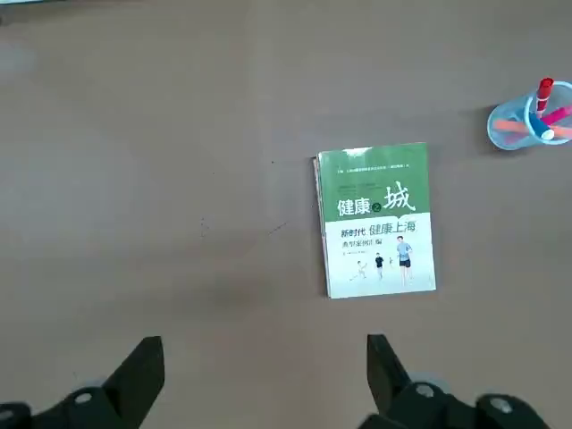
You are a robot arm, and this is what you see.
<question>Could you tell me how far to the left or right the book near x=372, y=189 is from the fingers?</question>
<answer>Right: 14.3cm.</answer>
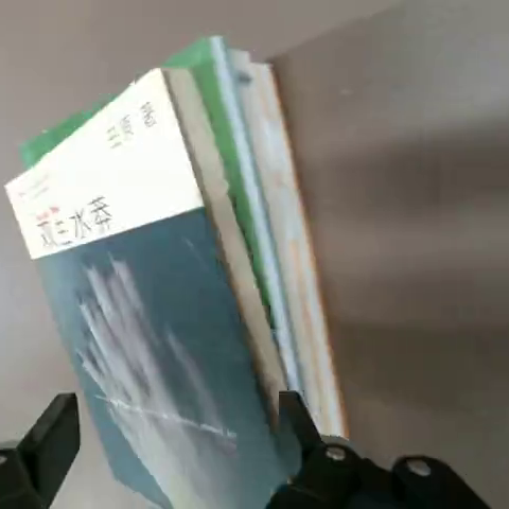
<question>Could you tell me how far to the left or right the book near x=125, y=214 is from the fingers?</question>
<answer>Left: 2.6cm.</answer>
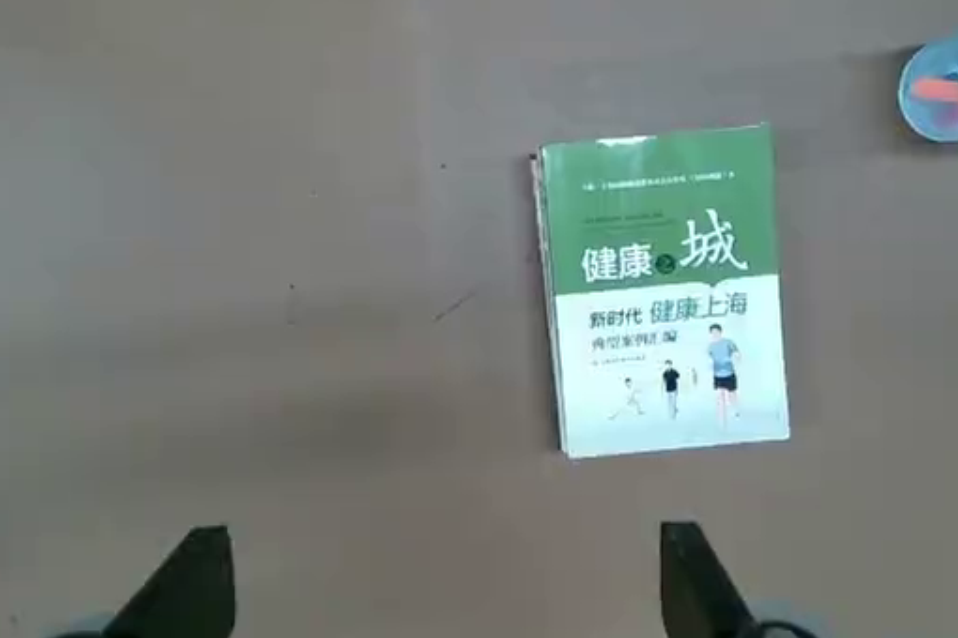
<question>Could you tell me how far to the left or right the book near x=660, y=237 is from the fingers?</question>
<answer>Right: 13.2cm.</answer>
